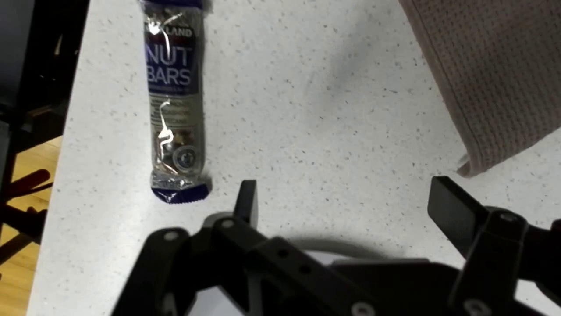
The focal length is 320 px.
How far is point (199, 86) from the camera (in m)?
0.232
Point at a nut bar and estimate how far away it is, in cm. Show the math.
Position in the image: (173, 96)
Edge pixels: (149, 102), (203, 100)
Size in the image = √((203 − 149)² + (102 − 100)²) = 54 px
Real size ≈ 3.6 cm
Distance from the camera = focal length × real size ÷ size in the image = 320 × 3.6 ÷ 54 = 21.3 cm
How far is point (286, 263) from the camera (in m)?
0.085
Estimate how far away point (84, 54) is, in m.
0.230
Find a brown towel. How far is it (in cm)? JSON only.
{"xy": [504, 65], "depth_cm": 22.3}
